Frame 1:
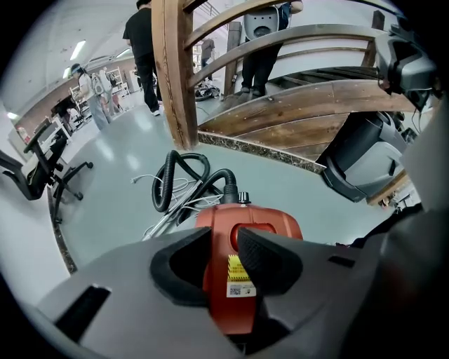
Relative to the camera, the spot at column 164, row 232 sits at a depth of 45 cm.
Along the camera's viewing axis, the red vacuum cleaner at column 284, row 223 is 13 cm out.
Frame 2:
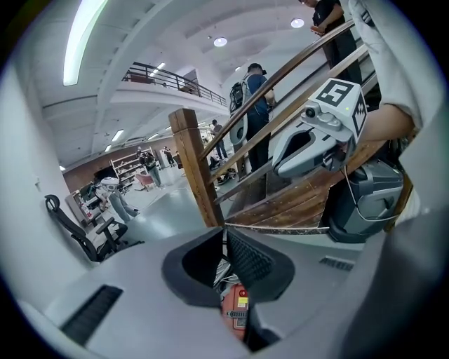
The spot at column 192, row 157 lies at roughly 76 cm from the camera.
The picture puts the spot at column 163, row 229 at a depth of 137 cm.
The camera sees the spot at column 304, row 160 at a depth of 13 cm.
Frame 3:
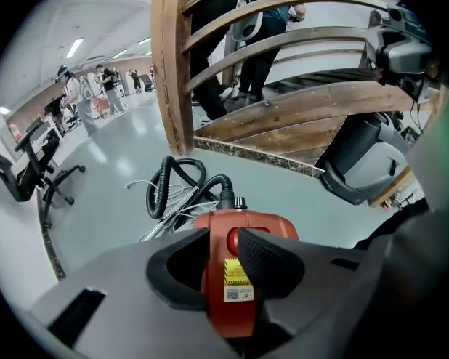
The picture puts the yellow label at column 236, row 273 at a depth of 10 cm.
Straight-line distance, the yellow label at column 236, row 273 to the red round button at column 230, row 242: 3 cm.
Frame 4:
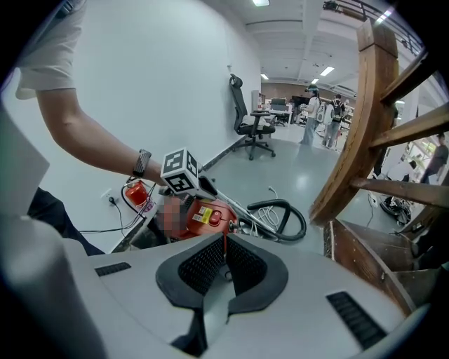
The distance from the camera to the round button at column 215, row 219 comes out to 34 cm.
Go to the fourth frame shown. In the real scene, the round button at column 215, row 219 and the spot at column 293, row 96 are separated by 690 cm, point to point.
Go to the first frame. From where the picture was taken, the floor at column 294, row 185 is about 67 cm away.
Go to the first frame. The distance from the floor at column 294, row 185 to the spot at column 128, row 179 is 119 cm.
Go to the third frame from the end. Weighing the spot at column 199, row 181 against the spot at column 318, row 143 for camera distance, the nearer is the spot at column 318, row 143.
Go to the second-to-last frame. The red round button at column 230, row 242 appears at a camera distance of 12 cm.
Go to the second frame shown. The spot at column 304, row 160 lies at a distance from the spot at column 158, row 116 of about 478 cm.
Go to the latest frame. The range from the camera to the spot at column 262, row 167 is 132 cm.
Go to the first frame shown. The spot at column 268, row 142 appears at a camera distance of 72 cm.
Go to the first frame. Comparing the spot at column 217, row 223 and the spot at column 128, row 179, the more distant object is the spot at column 128, row 179.
